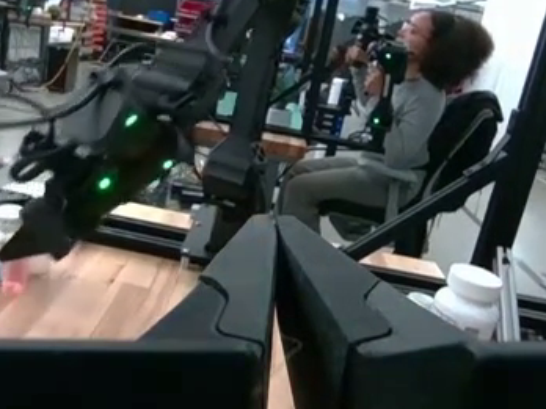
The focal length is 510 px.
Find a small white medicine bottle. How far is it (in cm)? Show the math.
Location: (468, 300)
Endpoints: (448, 287), (498, 312)
Size in the image = sqrt((498 - 448)**2 + (312 - 287)**2) = 56 px
Physical size ~ 5.5 cm
Distance = focal length * physical size / size in the image = 510 * 5.5 / 56 = 50.1 cm
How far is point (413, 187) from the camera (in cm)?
174.8
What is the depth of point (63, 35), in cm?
517.7
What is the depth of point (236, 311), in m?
0.065
